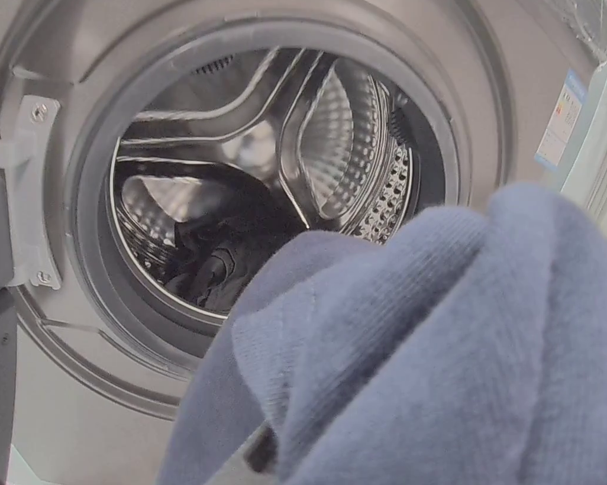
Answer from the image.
the spot at pixel (x=541, y=133) or the spot at pixel (x=154, y=440) in front:
the spot at pixel (x=541, y=133)
farther from camera (the spot at pixel (x=194, y=14) vs the spot at pixel (x=488, y=162)):
the spot at pixel (x=488, y=162)
more distant: the spot at pixel (x=120, y=125) or the spot at pixel (x=187, y=169):
the spot at pixel (x=187, y=169)
the spot at pixel (x=111, y=126) distance from viewpoint:
16 centimeters
Euclidean distance the spot at pixel (x=154, y=440) to the spot at pixel (x=120, y=125):
33 centimeters
